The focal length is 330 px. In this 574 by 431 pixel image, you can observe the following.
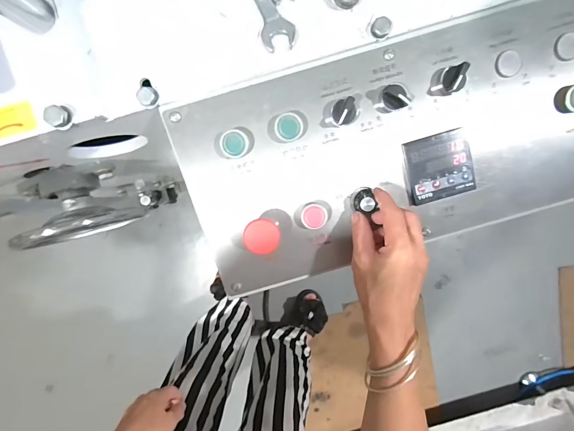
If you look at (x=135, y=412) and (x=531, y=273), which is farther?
(x=531, y=273)

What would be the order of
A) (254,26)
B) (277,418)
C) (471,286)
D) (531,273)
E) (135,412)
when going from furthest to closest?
(471,286) → (531,273) → (277,418) → (135,412) → (254,26)

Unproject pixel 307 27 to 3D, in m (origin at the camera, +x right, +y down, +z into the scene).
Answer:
(0.022, -0.191, 0.342)

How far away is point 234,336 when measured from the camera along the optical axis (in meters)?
0.879

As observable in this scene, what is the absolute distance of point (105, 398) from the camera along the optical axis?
1.130 m

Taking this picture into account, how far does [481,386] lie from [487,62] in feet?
3.871

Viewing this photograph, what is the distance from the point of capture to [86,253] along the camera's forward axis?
114.2 centimetres

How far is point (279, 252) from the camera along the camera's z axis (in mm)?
391

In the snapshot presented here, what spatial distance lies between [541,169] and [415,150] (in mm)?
156

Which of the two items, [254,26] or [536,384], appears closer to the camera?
[254,26]

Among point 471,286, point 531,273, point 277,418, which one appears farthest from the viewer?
point 471,286

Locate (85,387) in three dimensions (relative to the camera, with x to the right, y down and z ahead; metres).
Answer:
(-0.681, 0.586, 1.150)

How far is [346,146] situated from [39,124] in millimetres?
315

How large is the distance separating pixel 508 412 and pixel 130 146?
1.275 metres

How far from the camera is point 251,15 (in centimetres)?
34.5

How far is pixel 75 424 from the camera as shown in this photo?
3.657ft

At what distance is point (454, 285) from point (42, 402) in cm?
147.1

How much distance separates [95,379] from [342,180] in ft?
3.983

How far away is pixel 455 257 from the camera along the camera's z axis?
3.455ft

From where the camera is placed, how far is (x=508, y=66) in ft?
1.125

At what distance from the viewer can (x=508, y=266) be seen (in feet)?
3.400

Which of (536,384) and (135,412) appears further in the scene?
(536,384)

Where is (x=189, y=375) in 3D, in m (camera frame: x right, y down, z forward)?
(-0.181, 0.304, 0.627)
